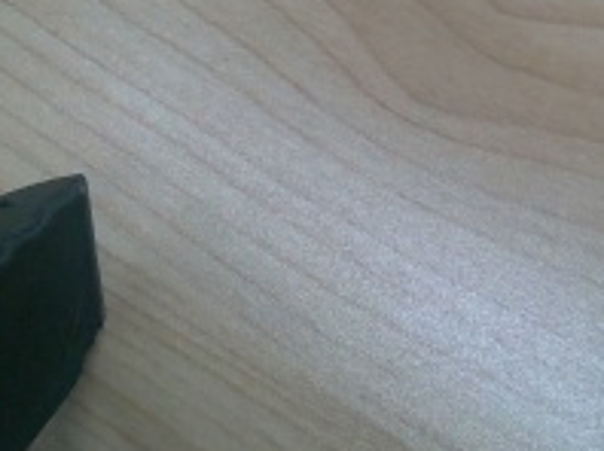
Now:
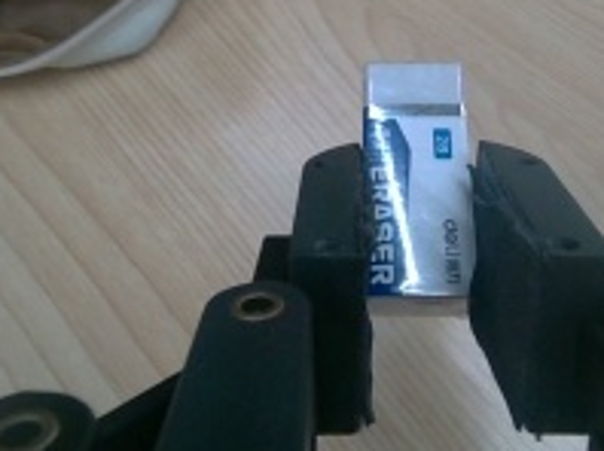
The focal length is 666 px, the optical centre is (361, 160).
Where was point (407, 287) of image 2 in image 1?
out of view
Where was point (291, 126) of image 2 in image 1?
out of view
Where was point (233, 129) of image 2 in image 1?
out of view
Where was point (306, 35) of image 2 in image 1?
out of view
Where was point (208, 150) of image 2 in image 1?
out of view
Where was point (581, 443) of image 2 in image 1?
out of view
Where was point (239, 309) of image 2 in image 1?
on the gripper
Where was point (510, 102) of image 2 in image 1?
out of view
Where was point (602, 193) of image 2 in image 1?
out of view
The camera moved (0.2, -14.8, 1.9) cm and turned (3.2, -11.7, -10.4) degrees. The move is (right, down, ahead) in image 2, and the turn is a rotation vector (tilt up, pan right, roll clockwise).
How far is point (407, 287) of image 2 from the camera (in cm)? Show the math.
In image 1: out of view, so can't triangulate
Depth by eye ≈ 8.8 cm
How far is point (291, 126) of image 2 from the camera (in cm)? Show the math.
In image 1: out of view, so can't triangulate
Depth by eye ≈ 18.8 cm
